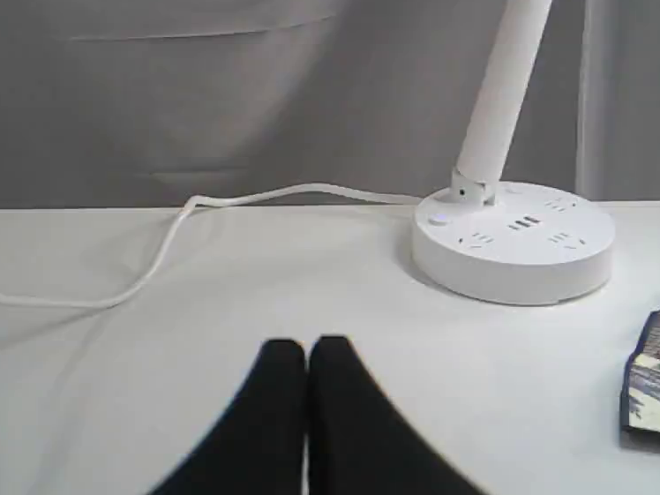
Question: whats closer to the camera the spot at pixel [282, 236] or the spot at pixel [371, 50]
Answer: the spot at pixel [282, 236]

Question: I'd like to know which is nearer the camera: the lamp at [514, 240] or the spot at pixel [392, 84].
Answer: the lamp at [514, 240]

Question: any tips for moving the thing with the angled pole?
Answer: Support it by its round base and keep the cord slack so it doesn't snag or tip.

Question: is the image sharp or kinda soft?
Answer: It's a bit soft, with little fine detail.

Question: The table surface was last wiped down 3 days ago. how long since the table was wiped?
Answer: It was wiped 3 days ago.

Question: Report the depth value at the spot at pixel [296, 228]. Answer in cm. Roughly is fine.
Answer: approximately 66 cm

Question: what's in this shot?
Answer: A white table with a white round-based lamp and its cord in front of a grey backdrop, a dark patterned item cut off at the right edge, and dark gripper fingers at the bottom.

